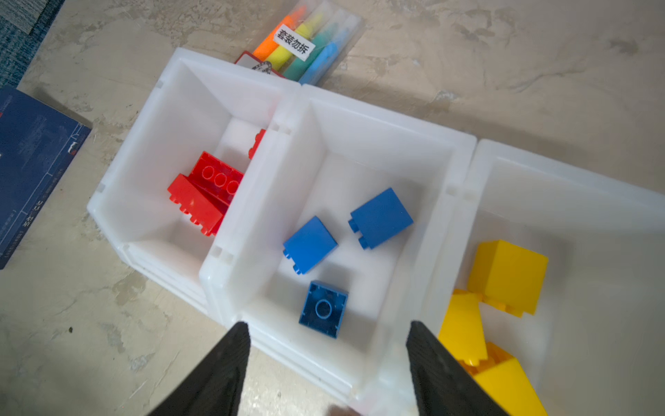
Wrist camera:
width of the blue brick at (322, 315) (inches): 1.2
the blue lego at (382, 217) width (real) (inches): 1.5
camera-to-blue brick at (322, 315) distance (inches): 7.3
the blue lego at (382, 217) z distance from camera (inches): 7.2
